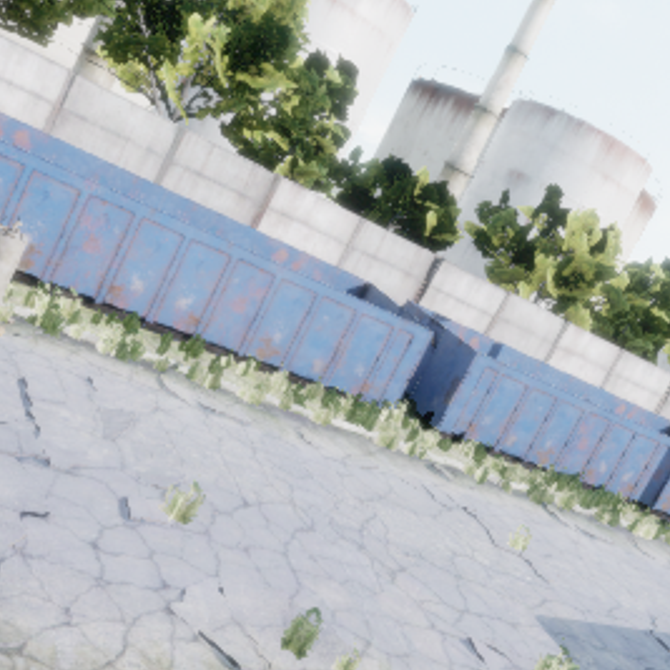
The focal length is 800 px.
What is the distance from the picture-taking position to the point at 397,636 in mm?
9294

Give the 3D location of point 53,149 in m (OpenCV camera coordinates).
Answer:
(-6.17, -4.18, 18.76)

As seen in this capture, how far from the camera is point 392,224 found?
31204 millimetres

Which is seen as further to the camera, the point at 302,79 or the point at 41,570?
the point at 302,79

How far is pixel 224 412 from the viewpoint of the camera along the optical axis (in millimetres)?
13585

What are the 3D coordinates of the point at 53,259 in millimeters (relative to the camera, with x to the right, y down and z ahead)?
(-5038, -1393, 15331)

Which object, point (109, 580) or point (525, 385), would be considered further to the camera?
point (525, 385)

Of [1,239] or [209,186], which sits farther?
[209,186]

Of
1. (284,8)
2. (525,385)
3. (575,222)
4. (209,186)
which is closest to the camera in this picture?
(525,385)

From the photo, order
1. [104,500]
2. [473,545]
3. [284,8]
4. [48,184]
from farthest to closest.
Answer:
[284,8], [48,184], [473,545], [104,500]

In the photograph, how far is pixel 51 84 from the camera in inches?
819

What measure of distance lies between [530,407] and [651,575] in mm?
4972

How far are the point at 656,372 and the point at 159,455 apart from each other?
78.5 ft

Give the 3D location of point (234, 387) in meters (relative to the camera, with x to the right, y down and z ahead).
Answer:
(-1.76, 0.96, 15.12)

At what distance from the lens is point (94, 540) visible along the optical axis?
8412 mm

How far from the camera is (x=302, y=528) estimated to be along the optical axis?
1091 cm

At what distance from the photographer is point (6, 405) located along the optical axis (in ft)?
34.0

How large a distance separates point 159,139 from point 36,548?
1579 centimetres

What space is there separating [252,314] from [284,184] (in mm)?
7574

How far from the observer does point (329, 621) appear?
8.94 m

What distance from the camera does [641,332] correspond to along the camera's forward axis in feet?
112

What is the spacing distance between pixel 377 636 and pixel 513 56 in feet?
181

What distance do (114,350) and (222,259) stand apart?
3.22 meters
